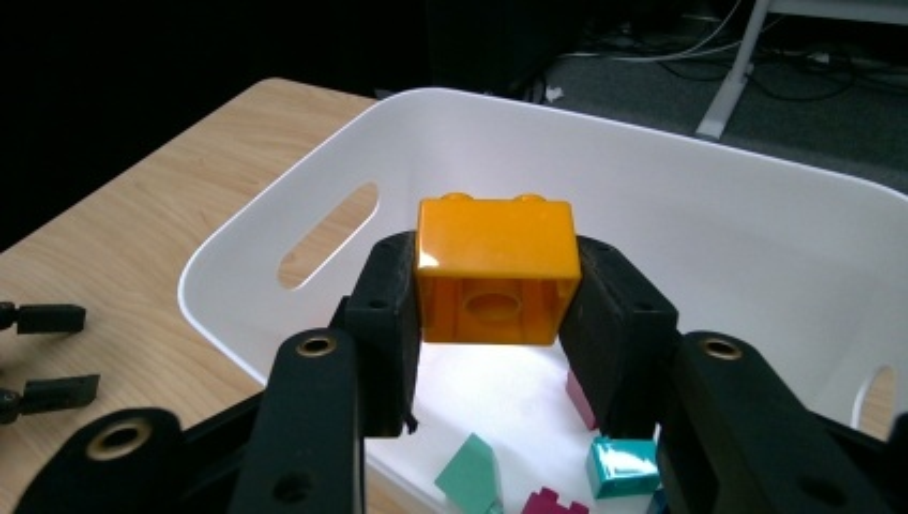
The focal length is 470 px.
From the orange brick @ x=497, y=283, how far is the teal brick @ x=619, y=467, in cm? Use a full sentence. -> The orange brick @ x=497, y=283 and the teal brick @ x=619, y=467 sit about 18.7 cm from each other.
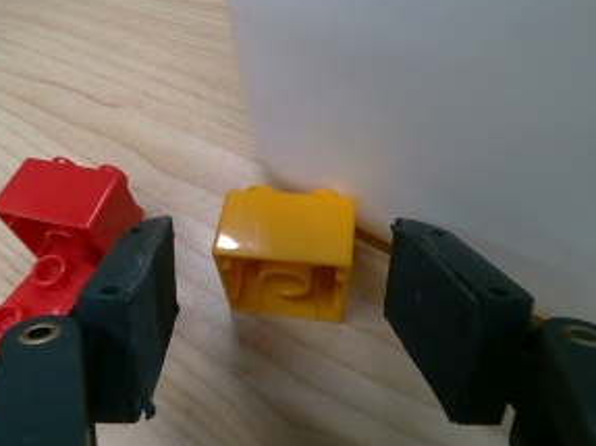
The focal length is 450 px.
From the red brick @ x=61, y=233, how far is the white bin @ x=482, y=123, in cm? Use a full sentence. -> The red brick @ x=61, y=233 and the white bin @ x=482, y=123 sit about 10.3 cm from each other.
